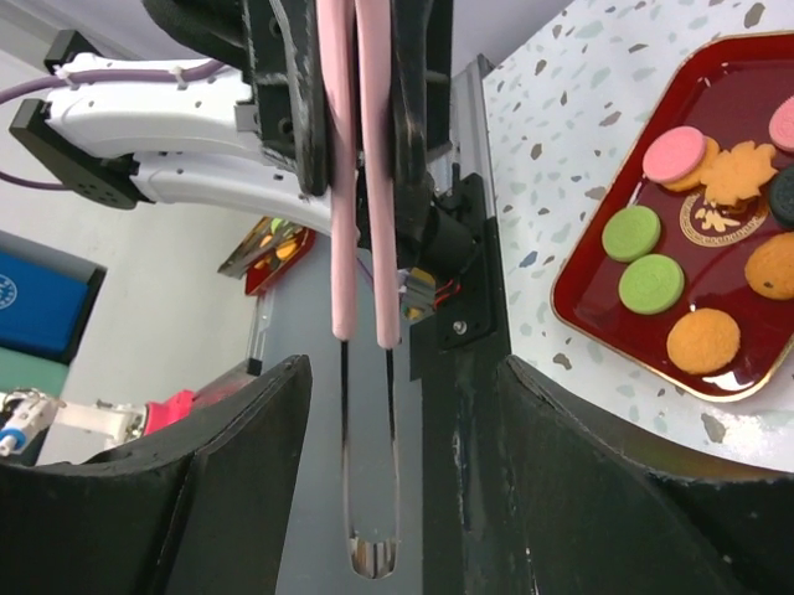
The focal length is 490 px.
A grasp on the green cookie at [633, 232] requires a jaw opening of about 4 cm.
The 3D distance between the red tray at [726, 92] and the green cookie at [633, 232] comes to 12 cm.
